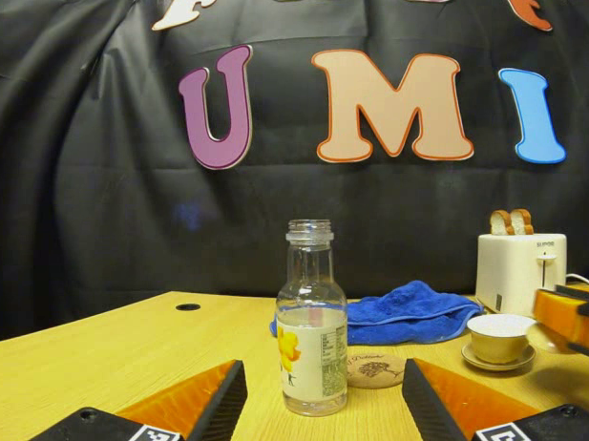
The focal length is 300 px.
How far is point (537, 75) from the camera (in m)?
0.537
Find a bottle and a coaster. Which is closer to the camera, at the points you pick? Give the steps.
Bottle: pixel (312, 306), depth: about 22.8 cm
Coaster: pixel (529, 352), depth: about 27.8 cm
Depths: 22.8 < 27.8
Closer to the camera: bottle
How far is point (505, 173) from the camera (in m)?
0.587
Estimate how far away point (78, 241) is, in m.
0.664
